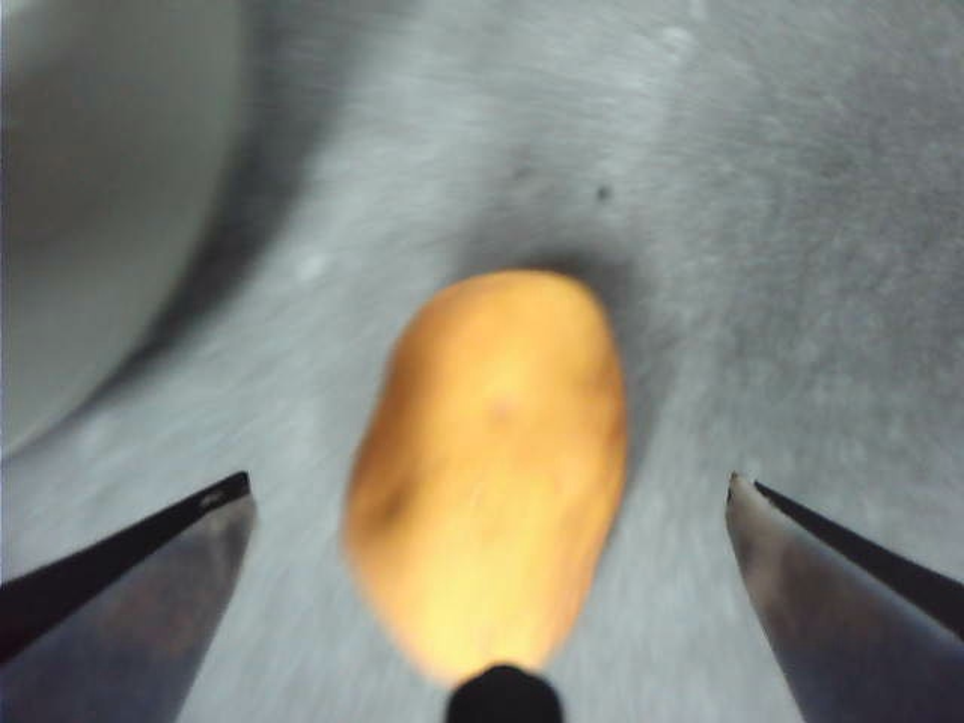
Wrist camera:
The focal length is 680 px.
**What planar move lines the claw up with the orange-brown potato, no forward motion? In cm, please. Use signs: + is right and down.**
-0.1, -0.6

